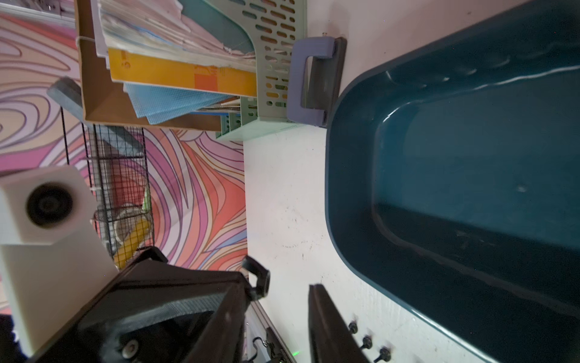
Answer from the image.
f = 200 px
Aiming the tool tip at the small black wing nut at x=367, y=342 without moving forward requires 11.1 centimetres right and 20.3 centimetres down.
The Euclidean distance from the gripper fingertips to the grey hole punch at x=314, y=82 is 28.4 centimetres.
The approach-axis offset between the TCP and the small black wing nut at x=367, y=342 is 8.6 centimetres.
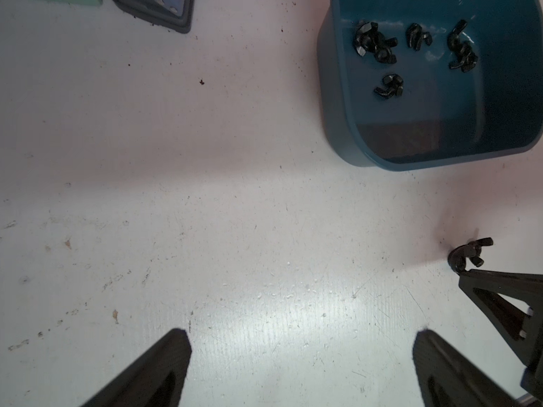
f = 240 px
The Euclidean distance from the gripper fingertips to the black wing nut at x=468, y=254 is 29.2 centimetres.
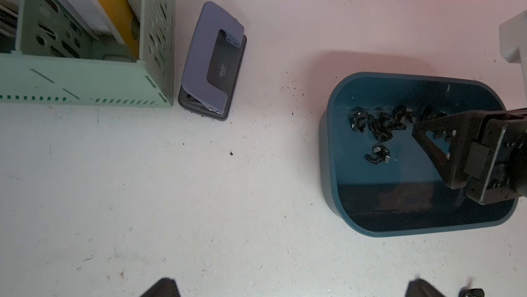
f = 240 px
The Euclidean distance from the gripper fingertips to the dark teal storage box at x=329, y=168 is 16.3 centimetres.
